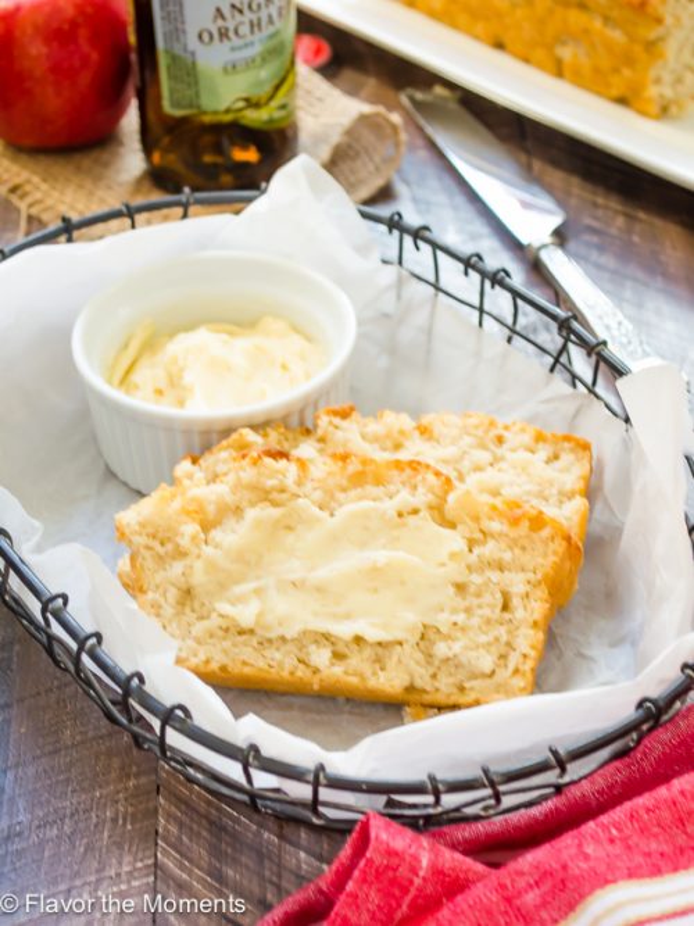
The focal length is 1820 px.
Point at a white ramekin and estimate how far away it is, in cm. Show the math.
Position in the image: (195, 304)
Opposite edges: (89, 407), (342, 290)
Size in the image = sqrt((342 - 89)^2 + (407 - 290)^2) = 279 px
Actual size ≈ 8.2 cm
Distance = focal length * actual size / size in the image = 1820 * 8.2 / 279 = 53.5 cm
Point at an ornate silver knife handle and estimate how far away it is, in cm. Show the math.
Position in the image: (591, 304)
Opposite edges: (539, 247), (641, 360)
Size in the image = sqrt((641 - 539)^2 + (360 - 247)^2) = 152 px
Actual size ≈ 4.7 cm
Distance = focal length * actual size / size in the image = 1820 * 4.7 / 152 = 56.3 cm
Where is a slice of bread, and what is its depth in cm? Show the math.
Position in the image: (346, 578)
Opposite edges: (121, 540), (566, 599)
Size in the image = sqrt((566 - 121)^2 + (599 - 540)^2) = 449 px
Actual size ≈ 11.4 cm
Distance = focal length * actual size / size in the image = 1820 * 11.4 / 449 = 46.2 cm
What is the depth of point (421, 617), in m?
0.46
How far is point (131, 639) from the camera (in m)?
0.43
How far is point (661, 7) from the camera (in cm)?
64.4
